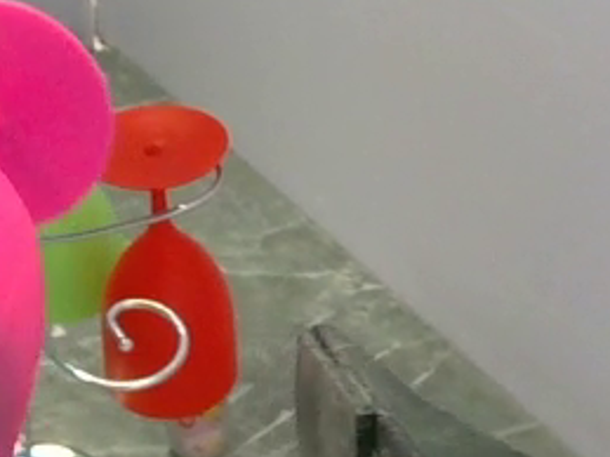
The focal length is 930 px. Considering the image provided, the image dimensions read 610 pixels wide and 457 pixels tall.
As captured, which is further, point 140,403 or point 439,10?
point 439,10

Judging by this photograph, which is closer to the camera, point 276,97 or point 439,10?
point 439,10

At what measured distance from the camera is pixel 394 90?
749 mm

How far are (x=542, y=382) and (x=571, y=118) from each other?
0.234 m

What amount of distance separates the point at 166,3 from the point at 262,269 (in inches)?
11.94

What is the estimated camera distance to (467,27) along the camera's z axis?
66.5cm

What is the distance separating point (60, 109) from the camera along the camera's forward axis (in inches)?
10.76

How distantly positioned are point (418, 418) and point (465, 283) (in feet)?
2.261

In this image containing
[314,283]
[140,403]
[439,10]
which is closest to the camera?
[140,403]

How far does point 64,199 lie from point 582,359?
529mm

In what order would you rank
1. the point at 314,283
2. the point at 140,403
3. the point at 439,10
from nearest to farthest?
the point at 140,403 < the point at 439,10 < the point at 314,283

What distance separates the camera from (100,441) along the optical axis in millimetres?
715

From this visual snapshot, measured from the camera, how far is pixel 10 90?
0.269m

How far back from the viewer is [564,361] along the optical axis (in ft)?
2.413

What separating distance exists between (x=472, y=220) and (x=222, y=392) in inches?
11.19

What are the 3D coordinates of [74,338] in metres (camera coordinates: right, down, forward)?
(-0.199, 0.094, 0.780)

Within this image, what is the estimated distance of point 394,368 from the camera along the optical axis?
801mm

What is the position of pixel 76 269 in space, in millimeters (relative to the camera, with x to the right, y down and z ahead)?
(-139, 25, 549)

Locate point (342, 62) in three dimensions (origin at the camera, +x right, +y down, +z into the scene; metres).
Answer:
(0.029, -0.138, 0.782)

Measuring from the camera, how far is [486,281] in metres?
0.765

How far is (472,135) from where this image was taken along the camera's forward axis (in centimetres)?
70.8

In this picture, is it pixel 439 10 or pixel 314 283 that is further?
pixel 314 283

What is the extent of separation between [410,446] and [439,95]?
639 mm
